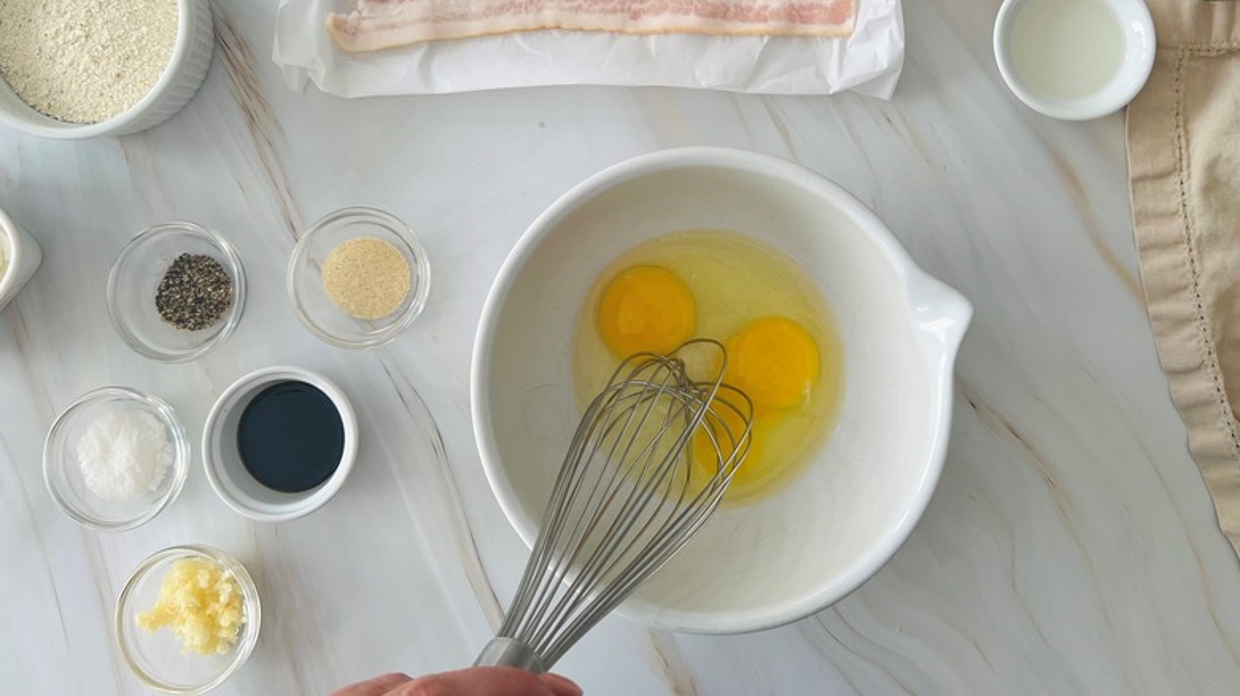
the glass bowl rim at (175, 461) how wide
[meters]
0.064
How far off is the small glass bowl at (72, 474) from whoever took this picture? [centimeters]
60.1
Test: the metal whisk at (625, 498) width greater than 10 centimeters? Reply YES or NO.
NO
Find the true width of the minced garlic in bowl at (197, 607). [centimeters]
4.0
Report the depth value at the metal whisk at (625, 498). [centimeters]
57.8
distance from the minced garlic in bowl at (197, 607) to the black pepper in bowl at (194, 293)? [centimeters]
13.5
